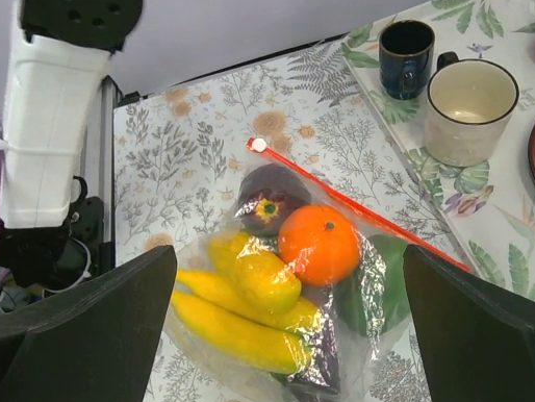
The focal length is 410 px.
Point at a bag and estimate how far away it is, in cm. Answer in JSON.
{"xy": [293, 311], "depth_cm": 33.5}
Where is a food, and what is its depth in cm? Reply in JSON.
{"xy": [317, 239], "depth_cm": 34.7}
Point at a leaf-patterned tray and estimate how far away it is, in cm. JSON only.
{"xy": [518, 245], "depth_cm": 42.4}
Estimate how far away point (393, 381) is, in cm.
38.7
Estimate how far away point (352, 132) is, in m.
0.533
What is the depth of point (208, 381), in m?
0.415
